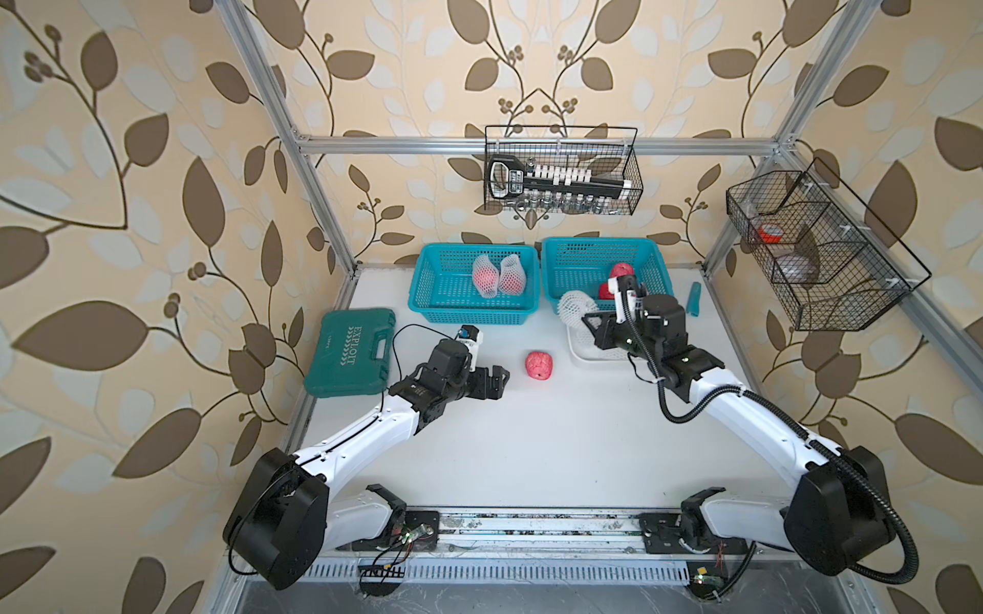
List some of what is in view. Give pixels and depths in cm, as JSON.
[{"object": "green plastic tool case", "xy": [352, 354], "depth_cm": 96.5}]
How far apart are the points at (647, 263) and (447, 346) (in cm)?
76.2
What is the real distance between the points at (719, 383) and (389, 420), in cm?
48.5
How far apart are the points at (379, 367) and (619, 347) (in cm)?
57.9
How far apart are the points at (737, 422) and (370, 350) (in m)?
0.814
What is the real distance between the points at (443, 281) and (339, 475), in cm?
78.6
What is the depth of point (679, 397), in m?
0.608
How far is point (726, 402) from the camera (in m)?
0.526
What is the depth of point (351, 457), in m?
0.473
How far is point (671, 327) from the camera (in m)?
0.607
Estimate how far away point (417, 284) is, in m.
1.058
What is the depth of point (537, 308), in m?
1.020
